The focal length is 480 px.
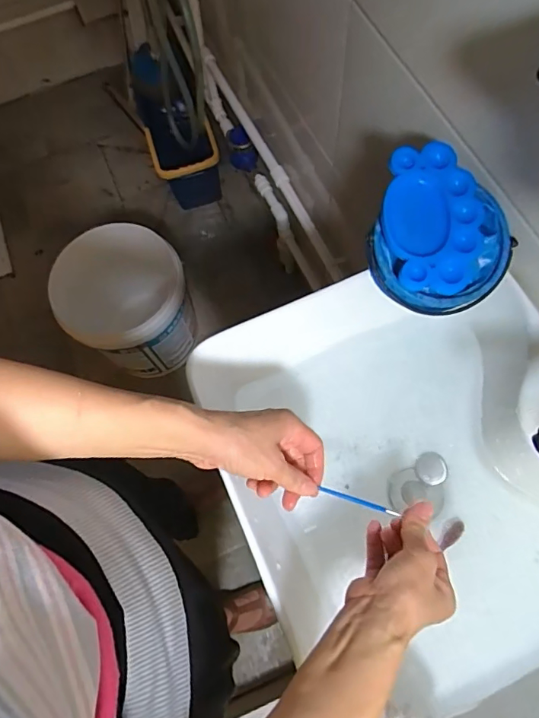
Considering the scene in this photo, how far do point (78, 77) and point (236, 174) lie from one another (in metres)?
0.787

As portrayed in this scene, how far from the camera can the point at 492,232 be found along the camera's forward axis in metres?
0.493

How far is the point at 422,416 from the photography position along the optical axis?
569 mm

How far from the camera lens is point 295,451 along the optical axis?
452 mm

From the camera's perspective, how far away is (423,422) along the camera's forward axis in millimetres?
567

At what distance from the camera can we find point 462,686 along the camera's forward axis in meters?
0.470

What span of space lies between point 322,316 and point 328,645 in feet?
1.079

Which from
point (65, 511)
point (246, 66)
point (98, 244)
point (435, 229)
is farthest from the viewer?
point (246, 66)

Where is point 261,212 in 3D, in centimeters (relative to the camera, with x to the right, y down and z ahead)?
(-2.5, -46.2, 151.0)

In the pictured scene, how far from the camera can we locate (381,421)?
577 millimetres

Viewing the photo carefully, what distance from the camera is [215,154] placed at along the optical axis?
1424 millimetres

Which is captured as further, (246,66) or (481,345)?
(246,66)

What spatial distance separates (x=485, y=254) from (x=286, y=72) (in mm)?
1002

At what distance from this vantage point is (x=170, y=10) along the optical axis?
1.377 m

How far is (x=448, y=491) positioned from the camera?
538 millimetres

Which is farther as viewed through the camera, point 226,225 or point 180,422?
point 226,225

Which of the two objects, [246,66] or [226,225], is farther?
[226,225]

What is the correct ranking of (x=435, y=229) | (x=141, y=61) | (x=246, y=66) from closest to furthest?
(x=435, y=229) → (x=246, y=66) → (x=141, y=61)

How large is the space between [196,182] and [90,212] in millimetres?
362

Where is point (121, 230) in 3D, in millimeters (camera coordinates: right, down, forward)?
(-359, -313, 1162)

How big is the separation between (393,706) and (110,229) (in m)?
1.085

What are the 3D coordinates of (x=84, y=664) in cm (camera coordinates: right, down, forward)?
(-9.9, 16.4, 25.7)

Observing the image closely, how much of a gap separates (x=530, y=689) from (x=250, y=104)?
4.723 feet
